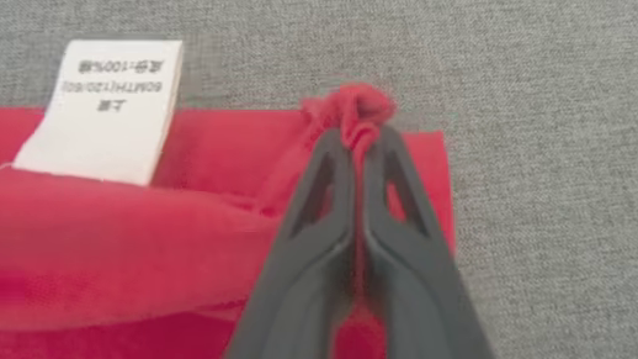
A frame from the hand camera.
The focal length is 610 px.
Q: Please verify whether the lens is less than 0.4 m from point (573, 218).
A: yes
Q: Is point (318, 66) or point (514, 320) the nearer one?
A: point (514, 320)
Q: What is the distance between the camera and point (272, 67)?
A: approx. 0.184 m
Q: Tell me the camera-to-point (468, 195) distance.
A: approx. 0.166 m
